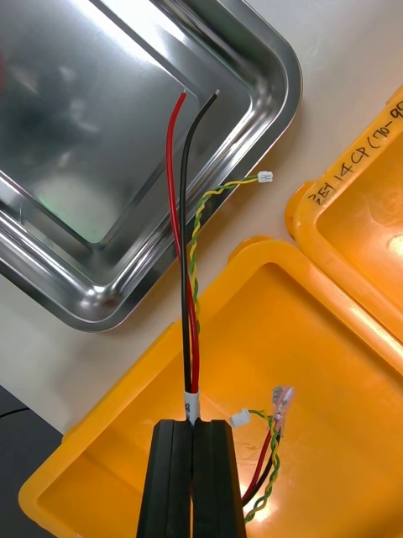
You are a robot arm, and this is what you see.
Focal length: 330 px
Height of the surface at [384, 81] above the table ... 0 mm
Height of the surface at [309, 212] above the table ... 67 mm
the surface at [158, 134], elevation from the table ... 0 mm
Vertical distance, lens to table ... 271 mm
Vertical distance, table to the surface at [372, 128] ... 67 mm
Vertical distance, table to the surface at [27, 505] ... 69 mm
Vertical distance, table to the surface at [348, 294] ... 65 mm
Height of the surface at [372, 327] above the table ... 65 mm
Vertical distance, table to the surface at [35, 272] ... 19 mm
